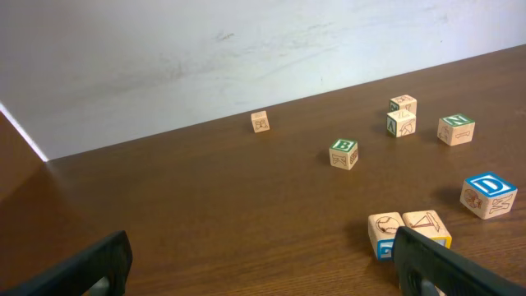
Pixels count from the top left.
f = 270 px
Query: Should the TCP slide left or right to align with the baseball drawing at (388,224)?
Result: right
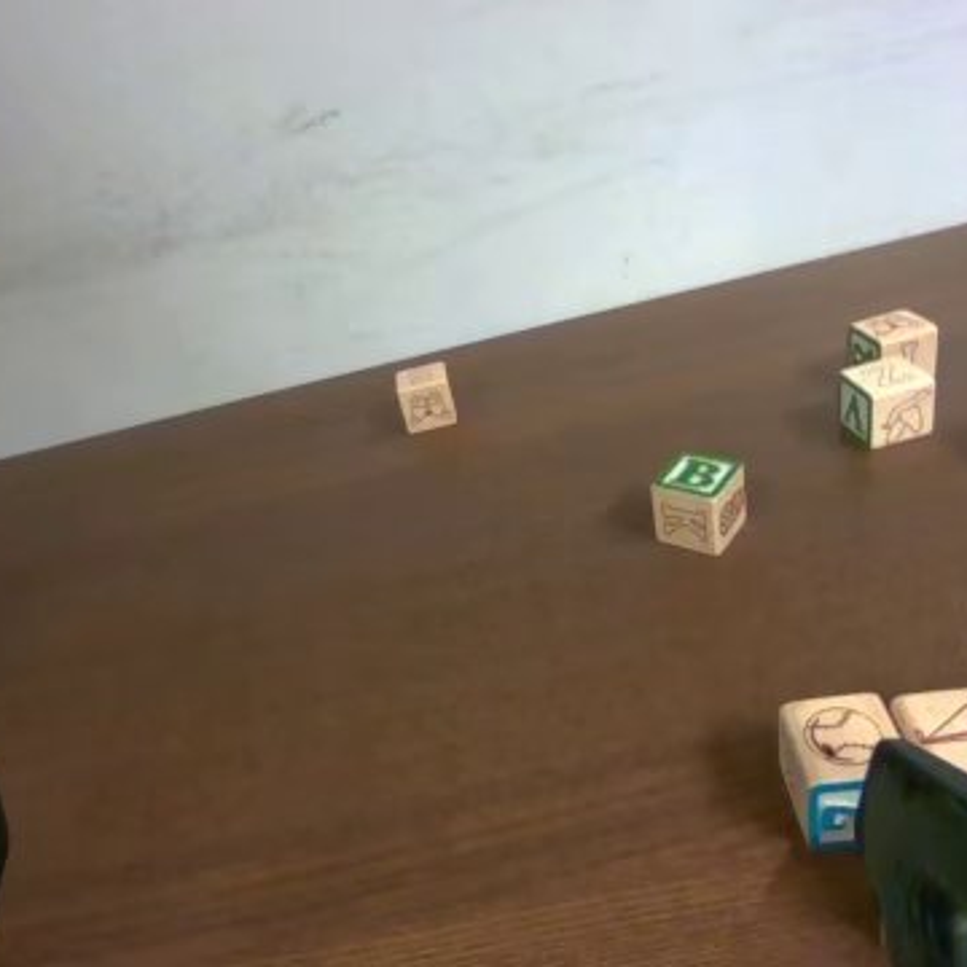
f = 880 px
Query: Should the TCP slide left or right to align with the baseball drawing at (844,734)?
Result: right
